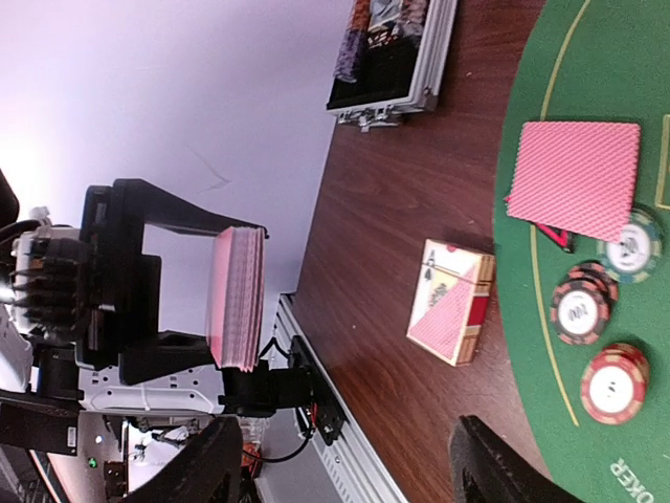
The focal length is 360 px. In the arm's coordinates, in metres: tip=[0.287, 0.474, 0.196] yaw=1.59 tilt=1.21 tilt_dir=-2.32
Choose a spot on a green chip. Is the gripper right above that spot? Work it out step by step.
Green chip: at (629, 261)
Where the gripper would land: (590, 375)
Gap right in the picture ≈ 0.032 m
Gap up in the picture ≈ 0.060 m
Picture right, in the arm's axes = (cos(yaw), sin(yaw)) = (cos(1.59), sin(1.59)) = (-0.019, 1.000)
Picture up, in the arm's axes = (-sin(yaw), cos(yaw)) = (-1.000, -0.019)
Move = gap right · picture right + gap up · picture up = 0.032 · (-0.019, 1.000) + 0.060 · (-1.000, -0.019) = (-0.061, 0.031) m
Target = tip + move = (0.287, 0.474) + (-0.061, 0.031) = (0.226, 0.505) m
Length of the move = √((-0.061)² + 0.031²) = 0.068 m
Lined up (within 0.02 m)? 0.068 ≥ 0.02, so no
